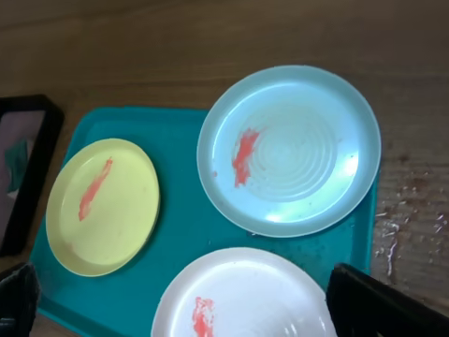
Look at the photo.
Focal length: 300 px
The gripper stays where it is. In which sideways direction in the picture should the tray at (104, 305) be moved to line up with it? right
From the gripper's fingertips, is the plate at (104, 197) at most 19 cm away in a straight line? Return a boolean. false
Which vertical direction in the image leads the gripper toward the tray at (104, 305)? down
